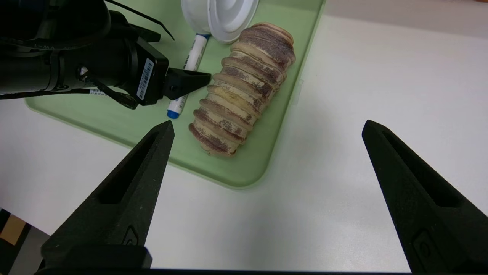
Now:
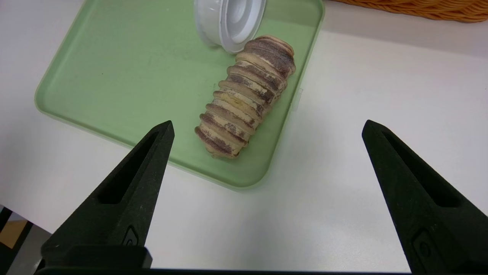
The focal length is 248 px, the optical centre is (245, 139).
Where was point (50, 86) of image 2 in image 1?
hidden
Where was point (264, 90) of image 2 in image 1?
[261, 83]
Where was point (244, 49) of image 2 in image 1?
[239, 39]
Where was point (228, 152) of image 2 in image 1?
[224, 150]
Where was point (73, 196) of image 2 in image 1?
[69, 198]
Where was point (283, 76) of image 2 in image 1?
[282, 67]
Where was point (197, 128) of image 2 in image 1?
[191, 125]
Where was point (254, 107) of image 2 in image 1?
[250, 102]
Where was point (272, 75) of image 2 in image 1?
[270, 66]
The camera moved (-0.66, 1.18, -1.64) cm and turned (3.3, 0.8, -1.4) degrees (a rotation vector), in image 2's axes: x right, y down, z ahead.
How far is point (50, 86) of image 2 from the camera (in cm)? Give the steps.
In image 1: hidden, so can't triangulate
Estimated depth ~ 38.7 cm
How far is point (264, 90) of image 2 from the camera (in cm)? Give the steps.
In image 1: (261, 83)
Lens distortion: small
Corrected for the turn = (261, 83) rotated by (-3.3, -0.8, 1.4) degrees = (259, 98)
Shift in y = 98 - 90 = 8 px, too small to triangulate
Estimated depth ~ 27.2 cm
